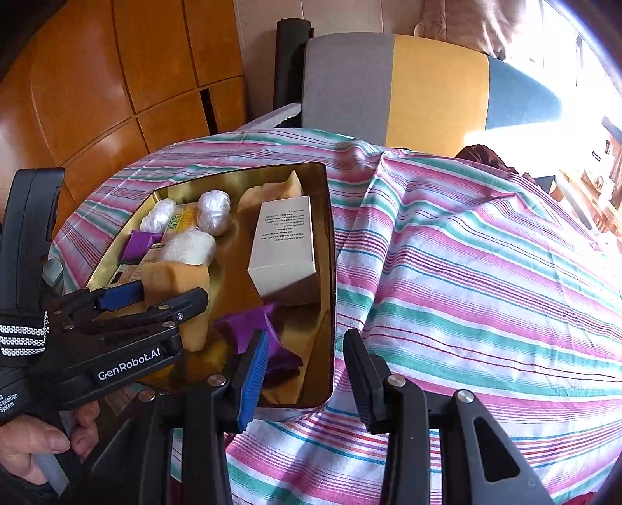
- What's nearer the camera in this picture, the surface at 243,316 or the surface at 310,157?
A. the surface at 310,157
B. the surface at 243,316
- B
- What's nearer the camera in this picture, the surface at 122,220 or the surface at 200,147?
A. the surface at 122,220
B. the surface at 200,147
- A
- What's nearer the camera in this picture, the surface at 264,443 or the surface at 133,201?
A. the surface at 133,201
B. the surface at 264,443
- B
